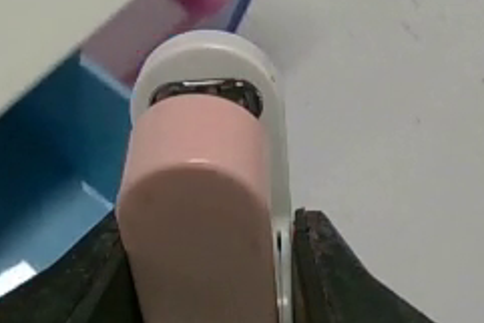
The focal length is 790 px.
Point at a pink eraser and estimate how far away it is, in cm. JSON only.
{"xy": [195, 225], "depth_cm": 11.8}
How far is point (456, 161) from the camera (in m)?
0.46
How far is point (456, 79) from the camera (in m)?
0.48
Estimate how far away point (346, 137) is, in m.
0.44
